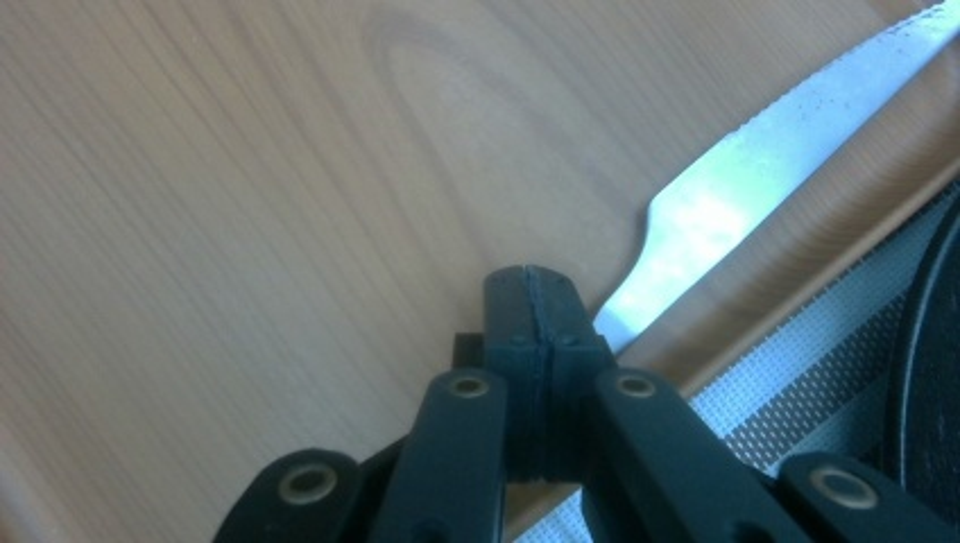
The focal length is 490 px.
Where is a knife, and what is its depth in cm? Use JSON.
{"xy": [757, 170], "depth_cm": 11.4}
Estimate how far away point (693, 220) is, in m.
0.11
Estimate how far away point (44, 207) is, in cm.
12.1
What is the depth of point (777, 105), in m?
0.12
